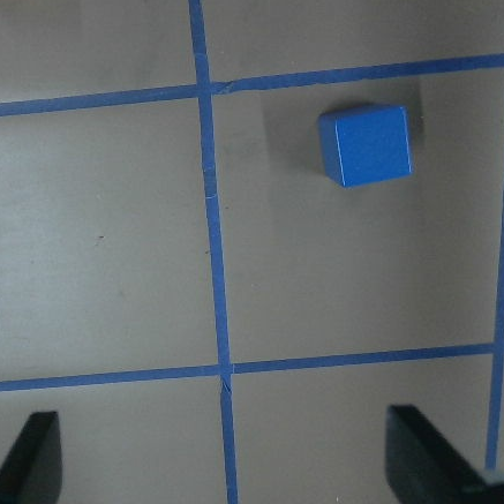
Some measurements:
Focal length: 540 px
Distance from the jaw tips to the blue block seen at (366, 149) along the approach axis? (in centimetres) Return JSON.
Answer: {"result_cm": 22.3}
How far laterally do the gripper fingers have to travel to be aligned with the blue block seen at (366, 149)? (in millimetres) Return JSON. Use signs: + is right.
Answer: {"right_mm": 116}
